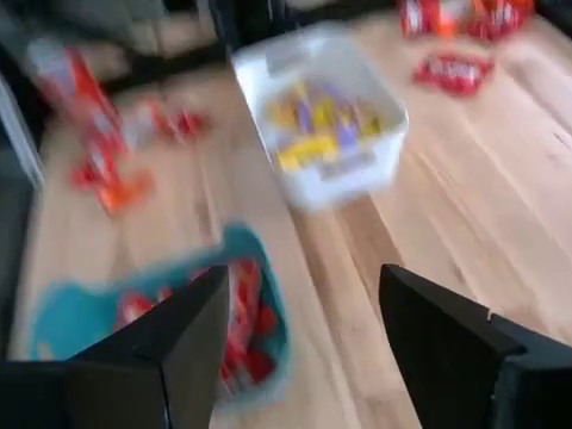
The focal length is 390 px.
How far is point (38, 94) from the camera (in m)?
0.57
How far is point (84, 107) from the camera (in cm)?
49.4
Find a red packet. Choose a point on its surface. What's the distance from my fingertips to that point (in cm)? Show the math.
Where the fingertips would meet: pixel (310, 280), depth ≈ 10.9 cm
Red packet: pixel (454, 72), depth ≈ 48.7 cm
Ahead = object depth − fingertip depth = 48.7 − 10.9 = 37.8 cm
Right of the fingertips ≈ 21.9 cm
Down from the fingertips ≈ -19.9 cm
Total distance = √(ahead² + right² + down²) = √(37.8² + 21.9² + (-19.9)²) = 48.0 cm
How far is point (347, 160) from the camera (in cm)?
36.2
